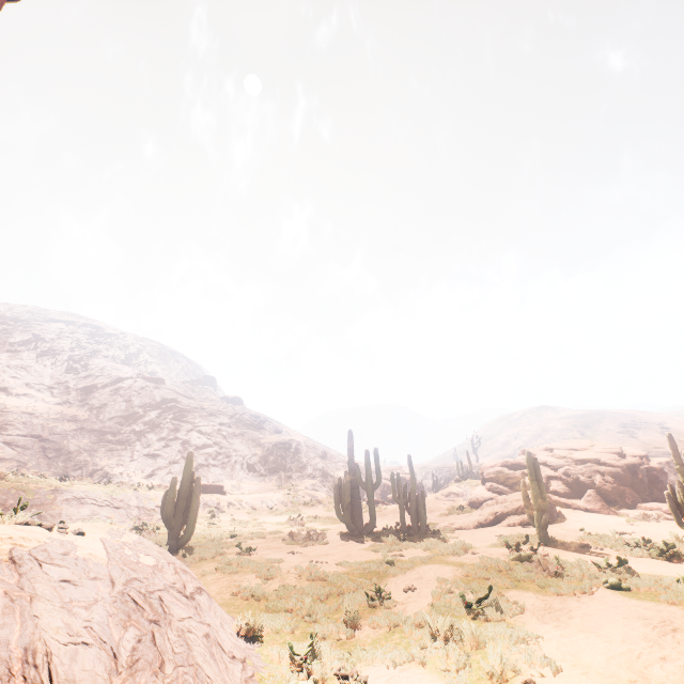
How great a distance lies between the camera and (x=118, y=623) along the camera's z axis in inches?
139

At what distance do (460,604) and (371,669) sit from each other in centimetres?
337

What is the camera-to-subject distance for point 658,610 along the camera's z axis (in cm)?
700

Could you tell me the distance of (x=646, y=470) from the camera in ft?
75.7

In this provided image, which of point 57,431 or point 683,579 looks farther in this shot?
point 57,431

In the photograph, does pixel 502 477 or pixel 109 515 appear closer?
pixel 109 515

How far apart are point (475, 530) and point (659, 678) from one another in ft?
46.6

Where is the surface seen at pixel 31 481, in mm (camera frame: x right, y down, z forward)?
(-18326, 8233, 20188)

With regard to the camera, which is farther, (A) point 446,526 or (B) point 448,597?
(A) point 446,526

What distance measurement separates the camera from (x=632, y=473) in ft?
73.0

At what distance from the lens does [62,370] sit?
61375 mm

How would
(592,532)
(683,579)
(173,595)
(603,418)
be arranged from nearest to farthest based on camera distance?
(173,595)
(683,579)
(592,532)
(603,418)

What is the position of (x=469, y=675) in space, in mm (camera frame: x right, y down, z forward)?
(1883, 4925, 5043)

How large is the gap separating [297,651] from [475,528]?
1553 centimetres

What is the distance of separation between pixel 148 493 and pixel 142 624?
24.5m

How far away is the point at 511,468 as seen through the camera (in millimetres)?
26672

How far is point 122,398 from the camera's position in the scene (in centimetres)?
5378

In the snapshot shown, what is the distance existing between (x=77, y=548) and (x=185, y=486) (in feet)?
41.7

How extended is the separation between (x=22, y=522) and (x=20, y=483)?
63.1 feet

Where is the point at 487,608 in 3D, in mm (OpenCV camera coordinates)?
(3043, 5561, 7133)

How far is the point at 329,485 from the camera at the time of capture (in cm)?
4644

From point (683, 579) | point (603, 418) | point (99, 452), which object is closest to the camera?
point (683, 579)

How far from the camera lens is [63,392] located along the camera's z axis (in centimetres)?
5503
